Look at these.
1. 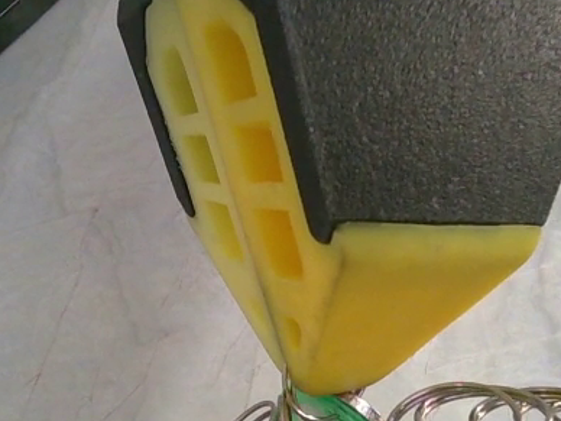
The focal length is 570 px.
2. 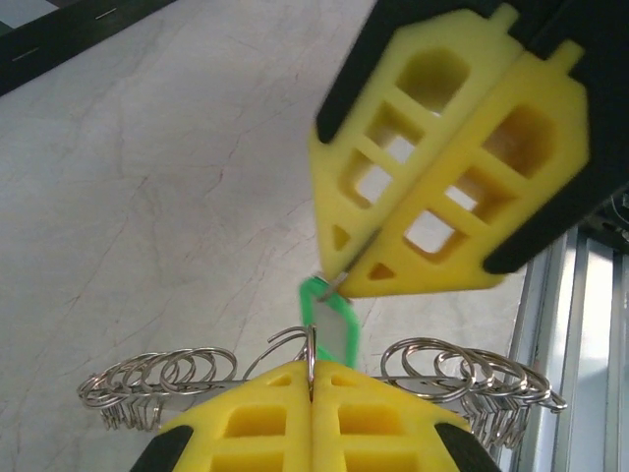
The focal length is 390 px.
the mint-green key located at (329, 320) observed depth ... 0.105 m.
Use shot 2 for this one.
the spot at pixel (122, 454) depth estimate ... 0.193 m.
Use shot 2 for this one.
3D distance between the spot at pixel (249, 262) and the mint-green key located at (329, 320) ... 0.160 m.
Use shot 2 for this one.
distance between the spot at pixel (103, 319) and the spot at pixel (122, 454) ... 0.075 m.
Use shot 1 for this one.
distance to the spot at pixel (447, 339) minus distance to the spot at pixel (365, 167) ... 0.199 m.
